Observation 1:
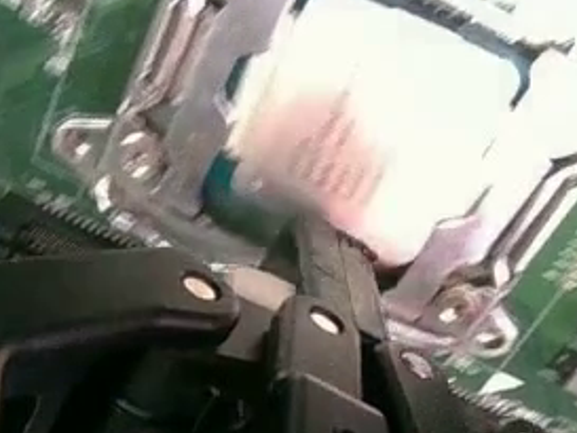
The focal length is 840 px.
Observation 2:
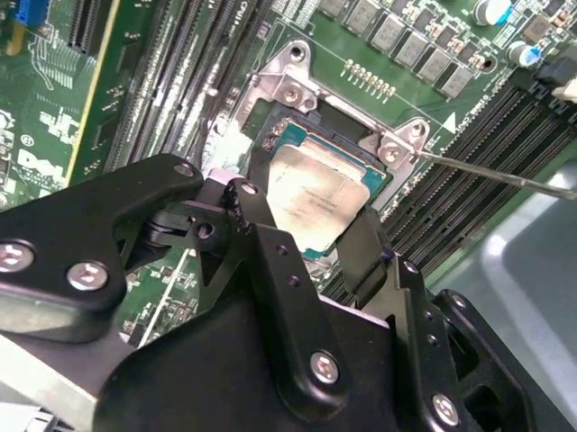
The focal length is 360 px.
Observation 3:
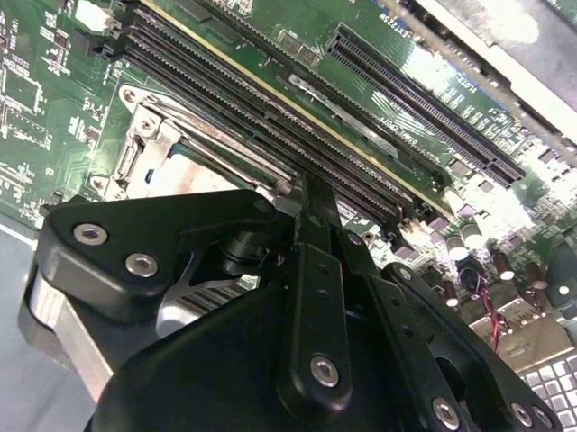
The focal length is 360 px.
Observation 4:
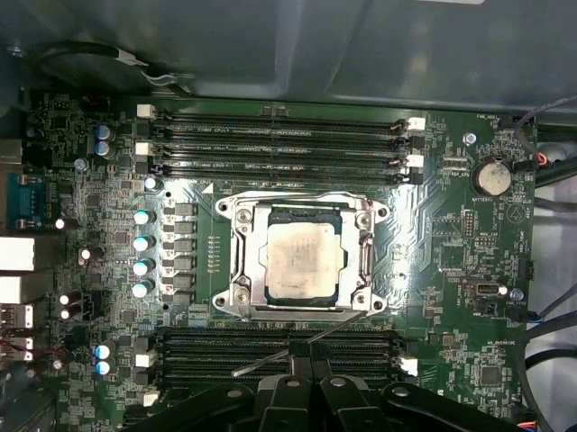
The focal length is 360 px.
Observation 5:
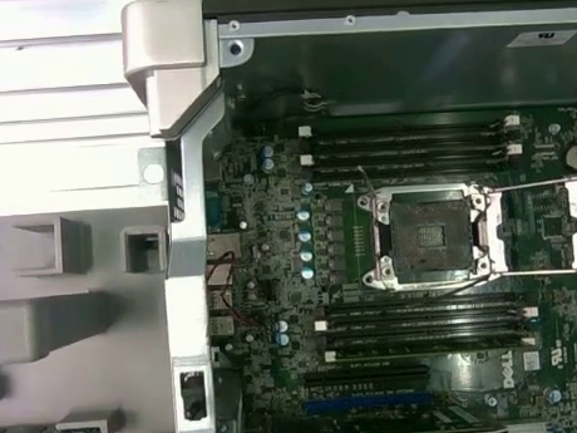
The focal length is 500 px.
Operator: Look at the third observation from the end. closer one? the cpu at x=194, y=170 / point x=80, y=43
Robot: point x=80, y=43
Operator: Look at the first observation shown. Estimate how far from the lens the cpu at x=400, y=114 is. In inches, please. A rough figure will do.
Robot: 6 inches
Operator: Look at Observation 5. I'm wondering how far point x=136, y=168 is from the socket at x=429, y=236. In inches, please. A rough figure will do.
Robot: 9 inches
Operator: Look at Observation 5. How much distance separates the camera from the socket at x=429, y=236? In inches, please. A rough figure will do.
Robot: 14 inches
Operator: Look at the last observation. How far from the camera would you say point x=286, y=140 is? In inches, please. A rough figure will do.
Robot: 14 inches
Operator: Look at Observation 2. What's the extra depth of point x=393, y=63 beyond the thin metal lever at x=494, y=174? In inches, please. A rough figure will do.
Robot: 1 inch
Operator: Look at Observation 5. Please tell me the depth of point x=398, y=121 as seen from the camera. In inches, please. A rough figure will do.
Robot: 15 inches
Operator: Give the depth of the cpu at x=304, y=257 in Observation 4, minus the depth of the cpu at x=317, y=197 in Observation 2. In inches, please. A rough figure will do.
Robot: 2 inches
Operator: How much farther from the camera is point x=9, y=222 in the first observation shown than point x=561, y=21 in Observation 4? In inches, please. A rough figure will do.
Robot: 2 inches
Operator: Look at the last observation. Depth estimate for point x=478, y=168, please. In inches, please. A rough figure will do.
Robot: 15 inches
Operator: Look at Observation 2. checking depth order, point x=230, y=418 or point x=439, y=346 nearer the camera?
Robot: point x=230, y=418
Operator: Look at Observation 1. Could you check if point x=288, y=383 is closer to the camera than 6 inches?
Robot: yes
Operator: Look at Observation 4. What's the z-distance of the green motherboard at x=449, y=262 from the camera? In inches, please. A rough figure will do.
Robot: 9 inches
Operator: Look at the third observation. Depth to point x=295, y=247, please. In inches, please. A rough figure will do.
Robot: 4 inches
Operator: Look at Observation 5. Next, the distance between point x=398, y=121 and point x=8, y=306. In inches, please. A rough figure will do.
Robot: 11 inches
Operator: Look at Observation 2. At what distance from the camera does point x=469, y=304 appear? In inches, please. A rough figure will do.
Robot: 5 inches
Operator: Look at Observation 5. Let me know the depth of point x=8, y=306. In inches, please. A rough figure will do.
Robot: 9 inches
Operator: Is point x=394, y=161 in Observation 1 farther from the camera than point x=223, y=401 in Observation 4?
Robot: yes
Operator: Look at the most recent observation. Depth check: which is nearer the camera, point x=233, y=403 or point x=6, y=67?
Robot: point x=233, y=403
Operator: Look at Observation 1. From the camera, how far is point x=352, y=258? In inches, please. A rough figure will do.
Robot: 6 inches
